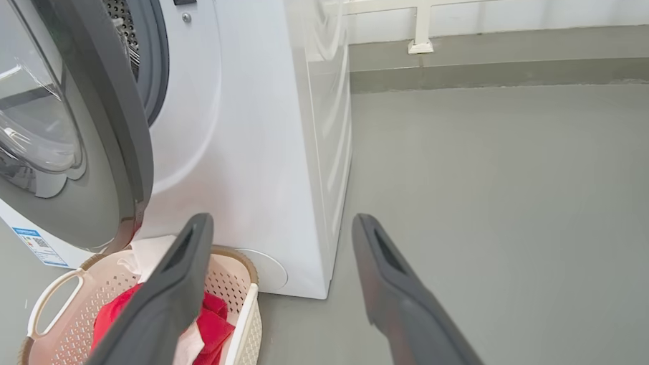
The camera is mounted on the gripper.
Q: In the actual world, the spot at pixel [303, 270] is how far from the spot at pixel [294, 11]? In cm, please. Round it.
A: 35
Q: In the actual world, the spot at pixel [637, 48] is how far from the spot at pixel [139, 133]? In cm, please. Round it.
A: 129
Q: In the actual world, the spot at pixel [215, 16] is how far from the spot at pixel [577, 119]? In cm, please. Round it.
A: 93
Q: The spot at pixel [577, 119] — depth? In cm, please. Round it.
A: 91
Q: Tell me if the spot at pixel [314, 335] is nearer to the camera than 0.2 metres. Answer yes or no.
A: No.
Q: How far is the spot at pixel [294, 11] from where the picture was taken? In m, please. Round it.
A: 0.31
